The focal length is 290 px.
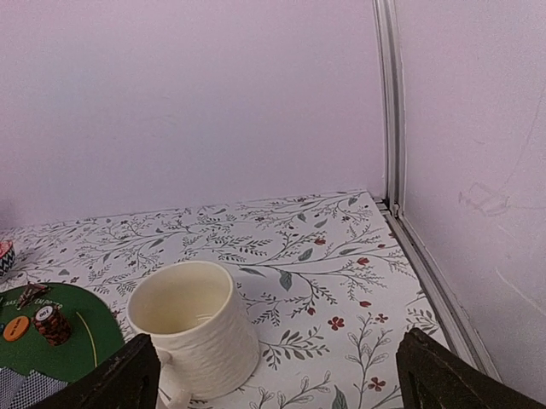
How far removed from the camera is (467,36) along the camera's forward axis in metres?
0.215

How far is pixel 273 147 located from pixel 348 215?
17.9 centimetres

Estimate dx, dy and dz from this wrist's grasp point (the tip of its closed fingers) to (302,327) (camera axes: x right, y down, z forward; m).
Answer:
(0.026, 0.069, 0.172)

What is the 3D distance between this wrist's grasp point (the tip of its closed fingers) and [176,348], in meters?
0.114

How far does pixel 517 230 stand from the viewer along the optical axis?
0.629ft

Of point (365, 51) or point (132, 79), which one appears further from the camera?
point (132, 79)

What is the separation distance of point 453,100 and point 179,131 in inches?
17.69

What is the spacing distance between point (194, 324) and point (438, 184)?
350 millimetres

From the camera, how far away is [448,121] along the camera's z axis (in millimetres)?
302

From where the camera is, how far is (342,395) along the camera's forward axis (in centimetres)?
19.0

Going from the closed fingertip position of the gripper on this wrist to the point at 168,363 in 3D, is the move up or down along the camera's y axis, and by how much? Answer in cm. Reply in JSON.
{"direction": "down", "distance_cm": 6.1}

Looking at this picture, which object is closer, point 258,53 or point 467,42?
point 467,42

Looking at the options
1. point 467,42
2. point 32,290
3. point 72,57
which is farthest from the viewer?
point 72,57

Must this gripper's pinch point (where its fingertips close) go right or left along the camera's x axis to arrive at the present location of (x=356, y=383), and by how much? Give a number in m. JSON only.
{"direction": "right", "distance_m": 0.064}

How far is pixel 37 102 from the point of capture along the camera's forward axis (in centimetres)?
48.8

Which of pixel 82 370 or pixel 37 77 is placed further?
pixel 37 77

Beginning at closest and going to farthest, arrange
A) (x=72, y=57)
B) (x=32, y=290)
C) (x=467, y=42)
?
(x=467, y=42) < (x=32, y=290) < (x=72, y=57)

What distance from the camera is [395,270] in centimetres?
31.8

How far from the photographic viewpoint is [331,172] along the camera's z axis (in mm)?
530

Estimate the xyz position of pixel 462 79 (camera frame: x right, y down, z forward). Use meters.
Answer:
(0.202, -0.133, 0.248)

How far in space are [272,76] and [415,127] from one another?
251 millimetres

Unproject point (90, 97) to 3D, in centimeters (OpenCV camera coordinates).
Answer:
(-37.6, -21.6, 48.6)

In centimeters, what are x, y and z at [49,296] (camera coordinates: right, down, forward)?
(-34.3, 14.3, 33.6)

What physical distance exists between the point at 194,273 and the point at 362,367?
16.8 cm

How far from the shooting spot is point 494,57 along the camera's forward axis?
0.185 m

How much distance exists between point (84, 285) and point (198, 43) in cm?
44.0

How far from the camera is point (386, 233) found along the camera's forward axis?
0.393 m
